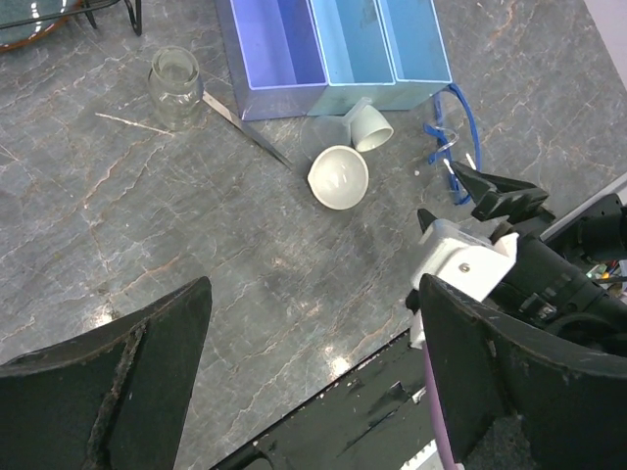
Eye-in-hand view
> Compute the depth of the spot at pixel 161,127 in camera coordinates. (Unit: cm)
Approximately 36.6 centimetres.
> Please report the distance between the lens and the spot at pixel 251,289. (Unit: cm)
Roughly 37.4 centimetres.
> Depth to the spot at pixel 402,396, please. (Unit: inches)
16.2 inches, roughly.
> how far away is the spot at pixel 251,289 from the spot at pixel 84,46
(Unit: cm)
My estimate is 27.5 centimetres.
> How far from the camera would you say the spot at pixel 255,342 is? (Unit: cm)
It's 36.9 centimetres away.
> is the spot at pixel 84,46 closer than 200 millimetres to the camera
No
